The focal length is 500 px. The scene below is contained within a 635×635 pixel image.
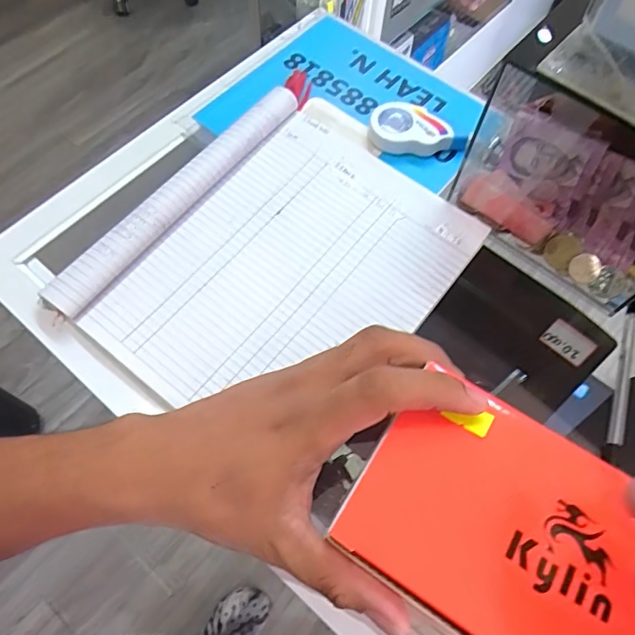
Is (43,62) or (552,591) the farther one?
(43,62)

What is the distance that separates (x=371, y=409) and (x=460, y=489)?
0.178 feet

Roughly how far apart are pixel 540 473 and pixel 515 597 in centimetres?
5.2

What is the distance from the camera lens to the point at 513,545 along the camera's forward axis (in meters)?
0.208

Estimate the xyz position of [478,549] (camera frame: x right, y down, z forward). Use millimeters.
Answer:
(68, 97, 208)

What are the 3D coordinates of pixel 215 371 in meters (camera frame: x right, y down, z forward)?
(-0.067, 0.036, 0.327)

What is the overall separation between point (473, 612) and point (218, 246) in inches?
10.81

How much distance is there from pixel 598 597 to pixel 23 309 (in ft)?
1.205

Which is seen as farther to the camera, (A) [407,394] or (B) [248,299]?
(B) [248,299]

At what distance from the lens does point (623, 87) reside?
0.265 m

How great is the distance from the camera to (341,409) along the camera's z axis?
0.217m

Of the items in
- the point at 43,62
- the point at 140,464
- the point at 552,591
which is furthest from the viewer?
the point at 43,62

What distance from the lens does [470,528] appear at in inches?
8.35

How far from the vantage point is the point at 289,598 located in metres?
1.198

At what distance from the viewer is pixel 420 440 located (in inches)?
8.91

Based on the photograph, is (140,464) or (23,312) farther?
(23,312)

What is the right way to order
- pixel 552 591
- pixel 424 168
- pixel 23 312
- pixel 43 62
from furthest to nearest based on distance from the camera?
pixel 43 62 → pixel 424 168 → pixel 23 312 → pixel 552 591

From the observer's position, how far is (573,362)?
430mm

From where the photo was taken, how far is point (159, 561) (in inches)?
48.20

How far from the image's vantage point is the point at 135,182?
41.2 centimetres

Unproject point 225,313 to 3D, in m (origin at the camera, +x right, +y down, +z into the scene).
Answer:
(-0.063, -0.003, 0.344)

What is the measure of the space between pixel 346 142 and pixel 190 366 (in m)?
0.229

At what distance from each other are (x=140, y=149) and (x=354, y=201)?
0.610 feet
